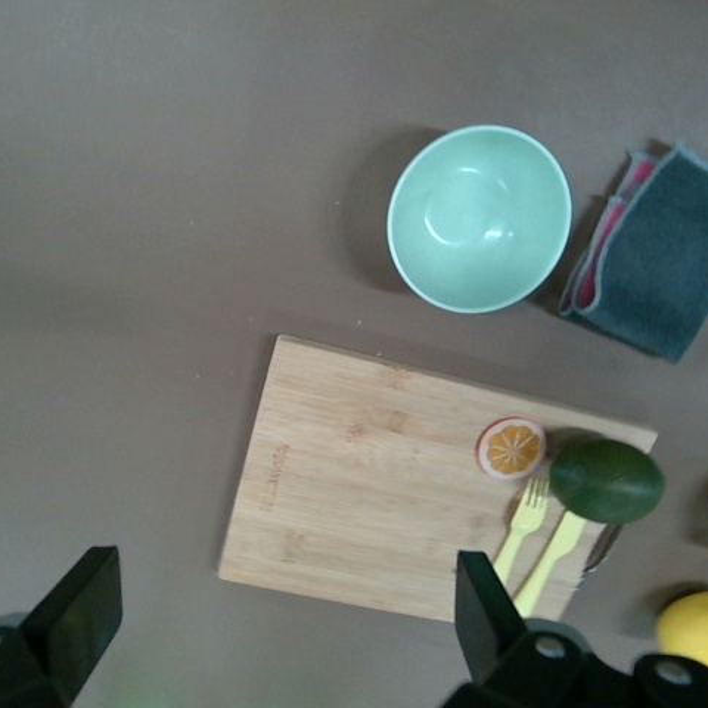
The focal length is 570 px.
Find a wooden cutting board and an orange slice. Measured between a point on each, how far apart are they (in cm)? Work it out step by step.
Wooden cutting board: at (365, 490), depth ~ 48.4 cm
Orange slice: at (512, 443), depth ~ 46.7 cm
Offset across the image ~ 12.7 cm
Depth offset = 48.4 - 46.7 = 1.7 cm
Distance = sqrt(offset across the image**2 + depth offset**2) = sqrt(12.7**2 + 1.7**2) = 12.8 cm
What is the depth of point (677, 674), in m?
0.094
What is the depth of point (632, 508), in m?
0.428
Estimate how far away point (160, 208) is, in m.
0.410
